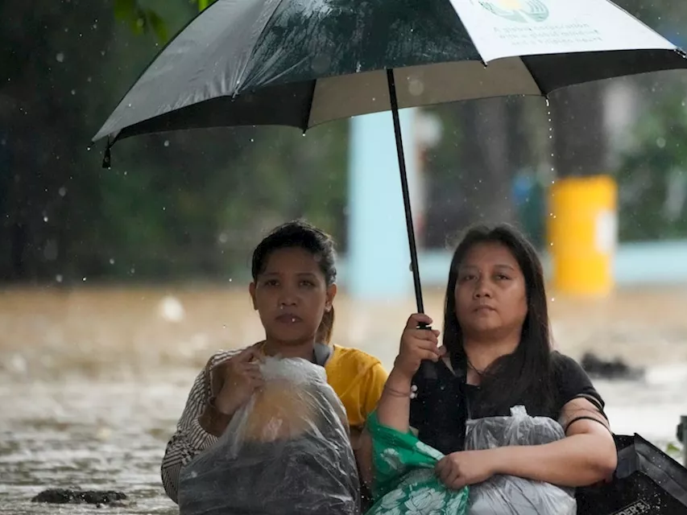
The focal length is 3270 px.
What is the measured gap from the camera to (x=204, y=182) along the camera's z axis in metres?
46.6

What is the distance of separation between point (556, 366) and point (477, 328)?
235 mm

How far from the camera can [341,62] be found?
321 inches

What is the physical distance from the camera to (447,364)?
28.1 feet

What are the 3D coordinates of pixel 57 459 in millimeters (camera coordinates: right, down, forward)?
(-1242, 880, 14219)

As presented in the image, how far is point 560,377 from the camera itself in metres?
8.56

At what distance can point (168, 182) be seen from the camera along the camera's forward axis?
46.4 m

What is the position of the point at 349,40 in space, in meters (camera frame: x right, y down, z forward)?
(0.01, -0.55, 8.27)

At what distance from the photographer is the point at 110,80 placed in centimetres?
4350

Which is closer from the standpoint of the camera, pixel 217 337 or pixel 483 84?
pixel 483 84

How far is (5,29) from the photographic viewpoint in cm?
4305

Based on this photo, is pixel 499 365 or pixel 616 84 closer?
pixel 499 365

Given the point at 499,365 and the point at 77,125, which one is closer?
the point at 499,365

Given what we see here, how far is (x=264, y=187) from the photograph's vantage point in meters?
46.8

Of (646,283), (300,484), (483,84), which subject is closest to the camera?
(300,484)

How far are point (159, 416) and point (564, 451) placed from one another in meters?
9.83

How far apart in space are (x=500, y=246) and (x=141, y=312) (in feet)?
86.1

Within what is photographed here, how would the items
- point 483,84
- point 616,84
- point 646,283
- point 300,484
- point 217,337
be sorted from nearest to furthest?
point 300,484 < point 483,84 < point 217,337 < point 646,283 < point 616,84

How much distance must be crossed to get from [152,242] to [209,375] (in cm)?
3755

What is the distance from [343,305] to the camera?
34443 mm

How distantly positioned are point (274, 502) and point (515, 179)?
42.4m

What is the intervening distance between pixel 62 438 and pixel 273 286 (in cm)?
703

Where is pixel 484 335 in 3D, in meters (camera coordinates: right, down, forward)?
(0.37, 0.20, 8.60)
